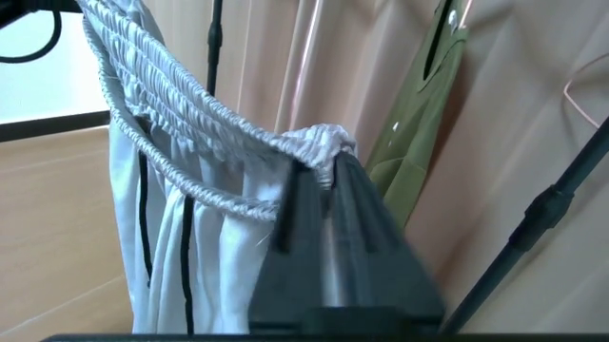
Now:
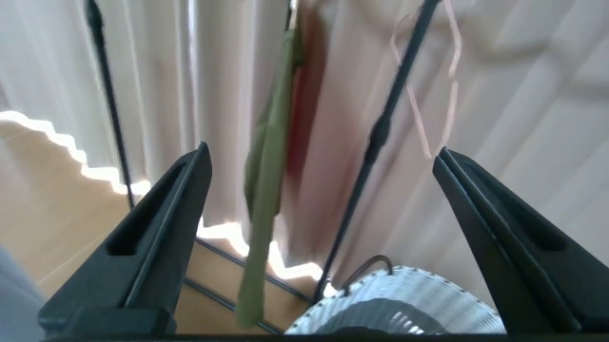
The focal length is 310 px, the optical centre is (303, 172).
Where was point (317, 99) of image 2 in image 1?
[436, 152]
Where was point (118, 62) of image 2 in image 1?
[225, 87]
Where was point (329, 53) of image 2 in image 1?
[465, 98]
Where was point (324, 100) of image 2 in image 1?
[446, 154]
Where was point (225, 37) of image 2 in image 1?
[339, 71]
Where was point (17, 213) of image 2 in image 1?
[100, 214]
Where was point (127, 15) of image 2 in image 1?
[246, 43]
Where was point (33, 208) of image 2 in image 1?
[114, 213]
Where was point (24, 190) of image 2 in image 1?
[113, 194]
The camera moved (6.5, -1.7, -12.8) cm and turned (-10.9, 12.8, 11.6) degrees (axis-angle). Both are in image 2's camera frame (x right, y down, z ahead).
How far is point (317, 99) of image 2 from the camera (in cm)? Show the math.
Same point in image 1: (436, 152)
Lens distortion: small
With the camera's turn undone = (436, 152) rotated by (10.9, -12.8, -11.6) degrees = (351, 76)
Disparity in x = 351 - 317 = 34 px
Pixels from centre = 351 - 303 = 48 px
Depth = (focal length * move right - pixels from centre * move ahead) / disparity = (310 * 6.5 - 48 * (-12.8)) / 34 = (2015 - (-614.4)) / 34 = 2629.4 / 34 = 77.3 cm
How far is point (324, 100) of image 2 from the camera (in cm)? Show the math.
Same point in image 1: (446, 154)
Lens distortion: small
With the camera's turn undone = (446, 154) rotated by (10.9, -12.8, -11.6) degrees = (361, 76)
Disparity in x = 361 - 324 = 37 px
Pixels from centre = 361 - 303 = 58 px
Depth = (focal length * move right - pixels from centre * move ahead) / disparity = (310 * 6.5 - 58 * (-12.8)) / 37 = (2015 - (-742.4)) / 37 = 2757.4 / 37 = 74.5 cm
